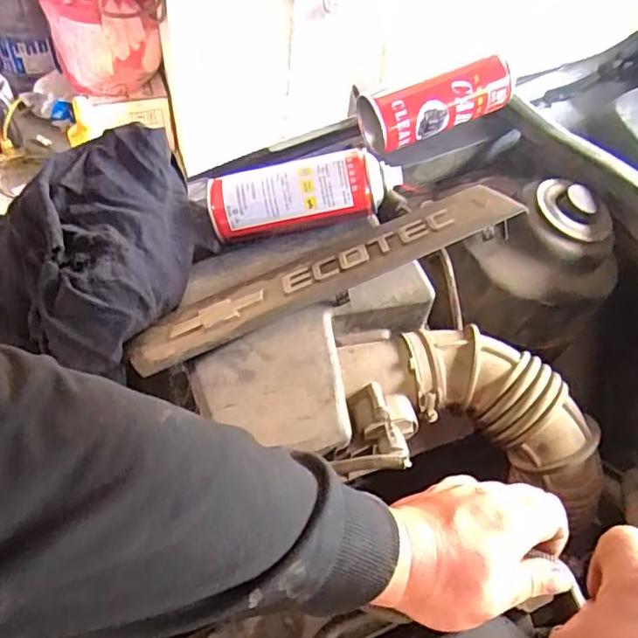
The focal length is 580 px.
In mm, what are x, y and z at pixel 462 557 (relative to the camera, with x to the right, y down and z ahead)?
(94, 156, 382)

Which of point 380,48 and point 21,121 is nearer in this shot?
point 380,48

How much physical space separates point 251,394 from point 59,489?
25.3 centimetres

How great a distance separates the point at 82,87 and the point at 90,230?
1316 millimetres

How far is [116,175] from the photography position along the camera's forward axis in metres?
0.531

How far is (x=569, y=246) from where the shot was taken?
0.566 metres

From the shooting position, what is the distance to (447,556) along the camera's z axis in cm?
38.2

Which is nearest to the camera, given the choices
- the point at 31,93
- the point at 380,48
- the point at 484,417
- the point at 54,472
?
the point at 54,472

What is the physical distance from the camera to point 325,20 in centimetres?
129.7

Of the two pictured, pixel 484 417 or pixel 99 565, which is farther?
pixel 484 417

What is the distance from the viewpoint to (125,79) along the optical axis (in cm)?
162.4

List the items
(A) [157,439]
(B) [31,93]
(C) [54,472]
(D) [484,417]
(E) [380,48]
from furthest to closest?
(B) [31,93] → (E) [380,48] → (D) [484,417] → (A) [157,439] → (C) [54,472]

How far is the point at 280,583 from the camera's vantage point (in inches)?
11.84

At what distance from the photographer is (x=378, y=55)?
5.100 ft

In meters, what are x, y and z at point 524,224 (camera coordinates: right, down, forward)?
(0.201, -0.093, 0.570)

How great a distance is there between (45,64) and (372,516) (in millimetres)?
1797

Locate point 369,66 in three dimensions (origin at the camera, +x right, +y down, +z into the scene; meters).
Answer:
(0.135, -0.676, 1.566)

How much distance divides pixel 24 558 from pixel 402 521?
24.3 centimetres

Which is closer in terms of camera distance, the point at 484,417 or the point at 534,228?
the point at 484,417

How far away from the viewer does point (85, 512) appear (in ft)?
0.757

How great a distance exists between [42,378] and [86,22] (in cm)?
157.0

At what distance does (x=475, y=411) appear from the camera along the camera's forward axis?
0.509 m

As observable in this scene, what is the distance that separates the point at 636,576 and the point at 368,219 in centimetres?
40.7
